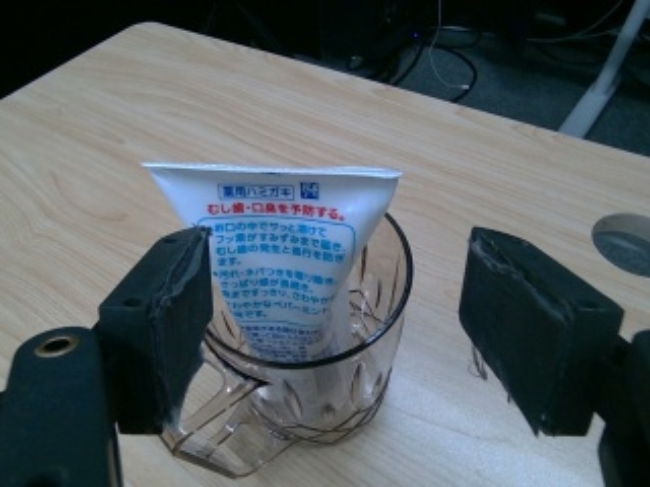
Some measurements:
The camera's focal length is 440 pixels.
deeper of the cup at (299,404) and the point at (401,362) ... point at (401,362)
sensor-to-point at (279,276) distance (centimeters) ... 12
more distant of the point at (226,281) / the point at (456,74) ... point at (456,74)
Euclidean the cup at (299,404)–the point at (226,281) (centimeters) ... 6
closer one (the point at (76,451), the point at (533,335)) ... point at (76,451)
